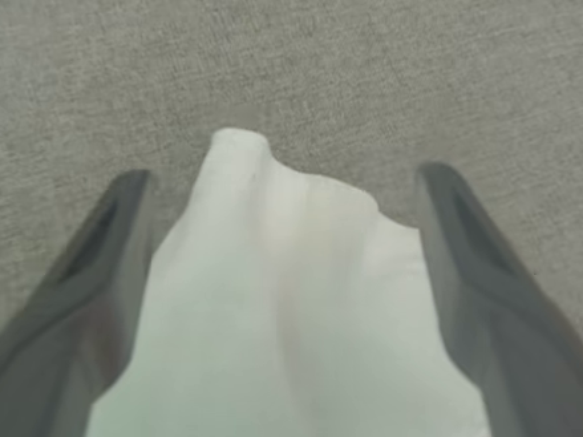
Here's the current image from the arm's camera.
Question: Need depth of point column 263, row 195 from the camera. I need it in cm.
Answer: roughly 16.8 centimeters

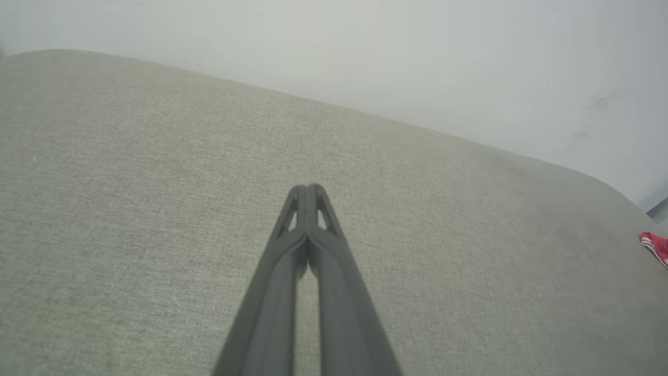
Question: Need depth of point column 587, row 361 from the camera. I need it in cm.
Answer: roughly 23.1 centimeters

